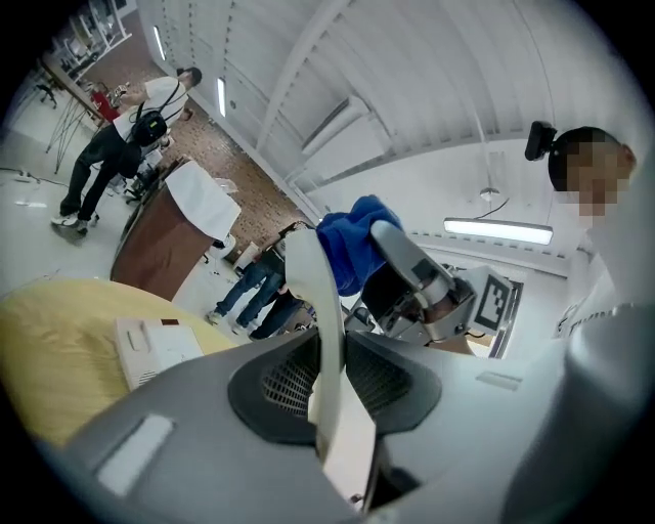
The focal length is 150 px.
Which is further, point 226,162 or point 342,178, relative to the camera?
point 226,162

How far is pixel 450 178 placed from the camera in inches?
58.84

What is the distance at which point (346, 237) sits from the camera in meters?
0.144

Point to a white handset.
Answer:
[319,307]

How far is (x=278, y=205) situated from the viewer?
159.29 inches

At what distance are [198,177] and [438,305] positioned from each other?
0.949 meters

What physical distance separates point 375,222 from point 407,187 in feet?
8.014

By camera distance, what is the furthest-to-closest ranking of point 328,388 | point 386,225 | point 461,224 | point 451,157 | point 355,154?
point 355,154 → point 461,224 → point 451,157 → point 386,225 → point 328,388

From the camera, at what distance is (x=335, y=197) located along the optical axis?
351.4 centimetres

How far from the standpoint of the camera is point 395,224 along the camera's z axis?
163mm

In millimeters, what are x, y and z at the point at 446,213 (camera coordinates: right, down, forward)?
(1736, -650, 1939)

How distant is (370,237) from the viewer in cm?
15.4

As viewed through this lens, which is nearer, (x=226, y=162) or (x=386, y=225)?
(x=386, y=225)

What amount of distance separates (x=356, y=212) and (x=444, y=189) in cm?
228.0

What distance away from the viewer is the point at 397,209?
8.495ft

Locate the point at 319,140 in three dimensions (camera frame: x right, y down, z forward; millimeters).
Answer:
(-142, -1680, 1925)

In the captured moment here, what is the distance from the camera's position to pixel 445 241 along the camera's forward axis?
7.456 ft

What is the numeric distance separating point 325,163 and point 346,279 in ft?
8.547
